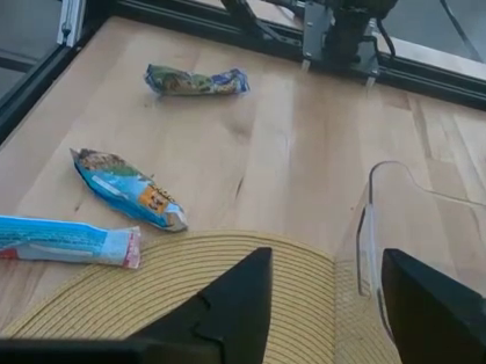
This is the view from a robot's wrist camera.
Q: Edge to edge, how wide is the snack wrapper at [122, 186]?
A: 38mm
